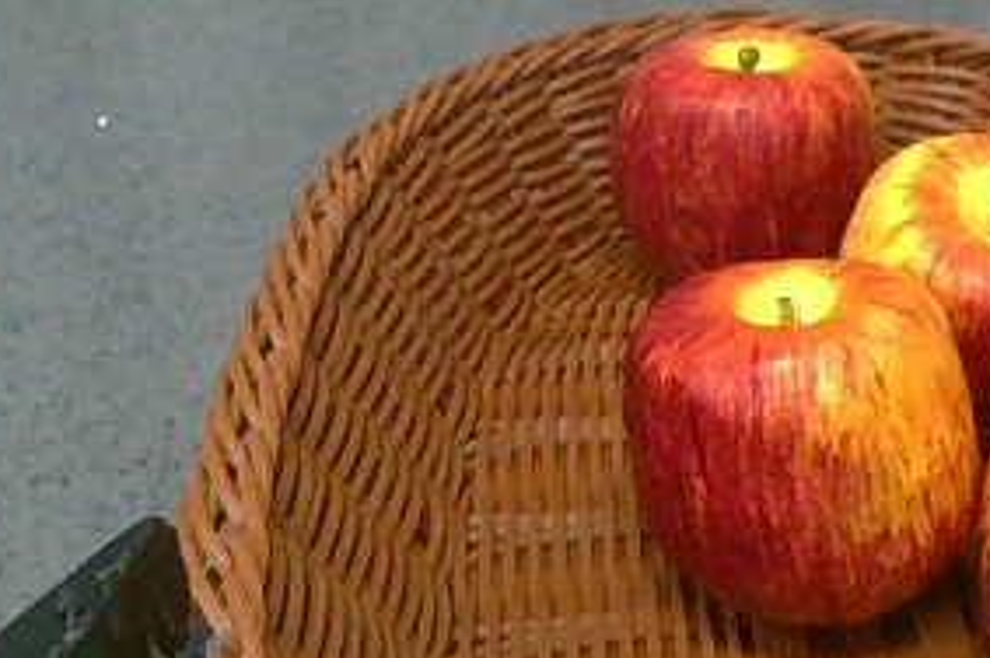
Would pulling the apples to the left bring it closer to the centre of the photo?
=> Yes.
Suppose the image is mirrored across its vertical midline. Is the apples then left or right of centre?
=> Left.
